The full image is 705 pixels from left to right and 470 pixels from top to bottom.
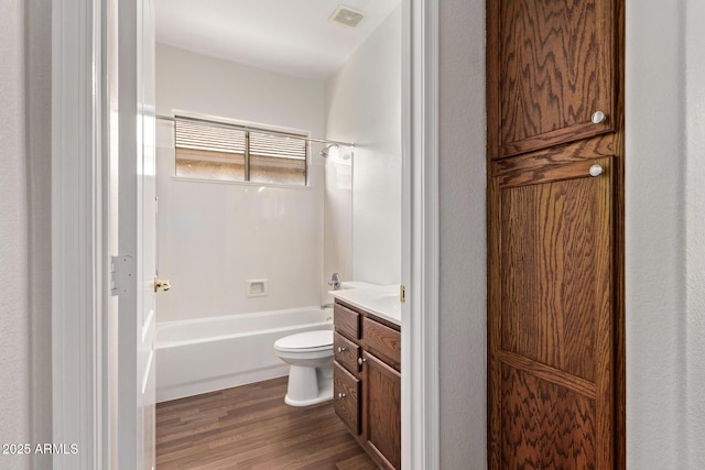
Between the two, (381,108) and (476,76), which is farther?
(381,108)

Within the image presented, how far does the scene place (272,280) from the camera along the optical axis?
332 centimetres

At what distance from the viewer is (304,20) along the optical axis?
244 cm

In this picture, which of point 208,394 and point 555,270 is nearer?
point 555,270

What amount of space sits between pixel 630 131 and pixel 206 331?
3162 mm

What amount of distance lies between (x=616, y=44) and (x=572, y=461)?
1218 mm

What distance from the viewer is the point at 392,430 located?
1472 mm

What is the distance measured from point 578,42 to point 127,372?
1.53m

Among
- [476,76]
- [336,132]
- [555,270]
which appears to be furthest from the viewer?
[336,132]

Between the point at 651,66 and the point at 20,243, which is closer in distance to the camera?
the point at 20,243

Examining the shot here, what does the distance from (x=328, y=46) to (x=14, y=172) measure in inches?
107

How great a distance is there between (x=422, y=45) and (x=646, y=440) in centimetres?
132

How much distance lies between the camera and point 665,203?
32.1 inches

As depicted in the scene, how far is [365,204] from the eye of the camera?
2.71 m

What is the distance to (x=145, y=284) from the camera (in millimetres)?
1052

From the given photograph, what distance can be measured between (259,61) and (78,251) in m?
2.98

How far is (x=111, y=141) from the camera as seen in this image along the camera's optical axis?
2.50ft

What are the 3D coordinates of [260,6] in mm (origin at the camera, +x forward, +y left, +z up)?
(2295, 639, 1592)

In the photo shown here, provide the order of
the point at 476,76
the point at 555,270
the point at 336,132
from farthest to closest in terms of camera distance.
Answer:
the point at 336,132 > the point at 476,76 > the point at 555,270

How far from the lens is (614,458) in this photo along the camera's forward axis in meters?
0.92

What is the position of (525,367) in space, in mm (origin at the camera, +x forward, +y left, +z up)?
(1141, -599, -456)

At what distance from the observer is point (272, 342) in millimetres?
2820

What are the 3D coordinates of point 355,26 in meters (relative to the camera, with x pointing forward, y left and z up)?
(2.50, -0.02, 1.58)
